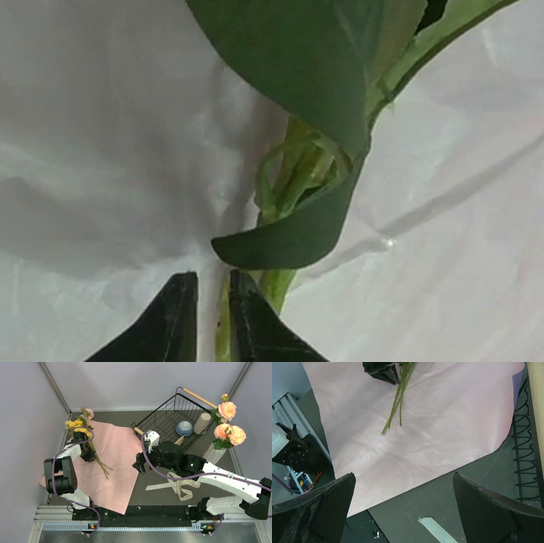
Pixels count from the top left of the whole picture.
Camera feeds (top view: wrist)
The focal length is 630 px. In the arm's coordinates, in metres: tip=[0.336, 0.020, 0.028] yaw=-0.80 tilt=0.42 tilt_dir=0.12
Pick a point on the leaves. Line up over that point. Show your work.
Leaves: at (295, 0)
Spot straight below the gripper: (198, 259)
Gap right in the picture ≈ 0.006 m
Gap up in the picture ≈ 0.072 m
Picture right, in the arm's axes = (cos(yaw), sin(yaw)) = (cos(-0.80), sin(-0.80)) = (0.697, -0.717)
Picture up, in the arm's axes = (-sin(yaw), cos(yaw)) = (0.717, 0.697)
Move = gap right · picture right + gap up · picture up = 0.006 · (0.697, -0.717) + 0.072 · (0.717, 0.697) = (0.056, 0.046) m
Target = tip + move = (0.336, 0.020) + (0.056, 0.046) = (0.392, 0.066) m
Length of the move = √(0.056² + 0.046²) = 0.072 m
Lined up to begin with (within 0.02 m)? 0.072 ≥ 0.02, so no
